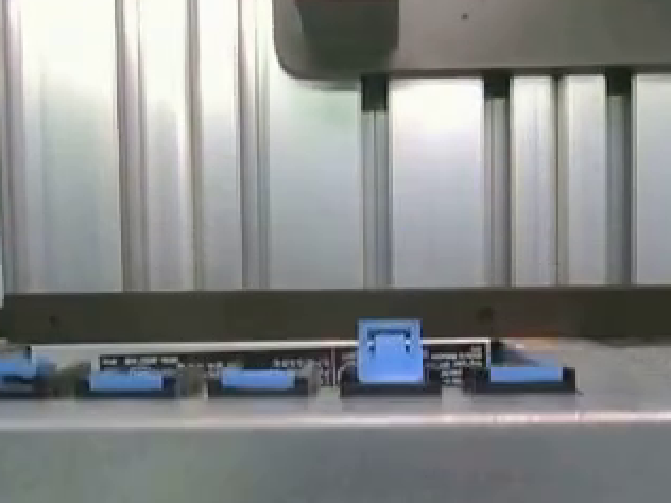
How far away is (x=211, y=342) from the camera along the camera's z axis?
0.859ft

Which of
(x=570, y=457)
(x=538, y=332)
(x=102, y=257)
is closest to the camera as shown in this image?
(x=570, y=457)

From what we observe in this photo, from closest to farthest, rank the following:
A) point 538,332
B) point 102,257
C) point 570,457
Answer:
point 570,457 → point 538,332 → point 102,257

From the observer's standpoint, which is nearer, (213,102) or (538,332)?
(538,332)

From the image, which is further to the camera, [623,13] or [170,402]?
[623,13]

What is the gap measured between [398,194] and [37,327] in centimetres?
12.1

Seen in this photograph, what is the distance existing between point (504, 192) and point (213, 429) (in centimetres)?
18.7

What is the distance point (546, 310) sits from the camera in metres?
0.255

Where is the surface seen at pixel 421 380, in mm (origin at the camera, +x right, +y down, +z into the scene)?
(13, 20, 127)

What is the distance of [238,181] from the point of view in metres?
0.277

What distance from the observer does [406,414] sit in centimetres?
10.6

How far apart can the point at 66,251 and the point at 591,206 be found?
171 millimetres

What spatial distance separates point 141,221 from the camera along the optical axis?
278 millimetres

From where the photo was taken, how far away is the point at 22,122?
0.281 metres

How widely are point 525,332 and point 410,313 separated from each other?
36mm

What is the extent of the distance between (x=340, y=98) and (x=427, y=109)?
0.028m

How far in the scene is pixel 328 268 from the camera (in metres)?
0.273

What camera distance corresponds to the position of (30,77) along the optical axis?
0.282 meters

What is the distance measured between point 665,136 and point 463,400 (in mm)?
189

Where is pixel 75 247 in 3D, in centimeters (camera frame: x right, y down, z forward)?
(-8.4, -0.1, 27.8)

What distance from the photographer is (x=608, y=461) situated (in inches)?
4.03

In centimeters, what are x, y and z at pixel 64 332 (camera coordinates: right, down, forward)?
(-8.4, 2.6, 26.5)
